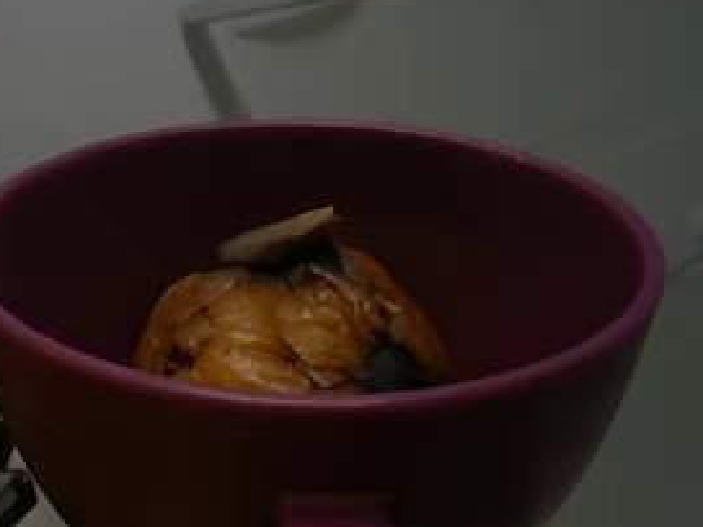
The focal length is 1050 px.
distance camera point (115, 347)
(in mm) ~181 millimetres
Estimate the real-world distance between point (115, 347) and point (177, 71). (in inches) ~9.3 inches
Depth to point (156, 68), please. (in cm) ~39.6 centimetres
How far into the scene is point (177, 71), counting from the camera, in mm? ~400 millimetres
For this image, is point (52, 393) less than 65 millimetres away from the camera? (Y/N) N
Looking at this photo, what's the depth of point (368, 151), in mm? ~195 millimetres
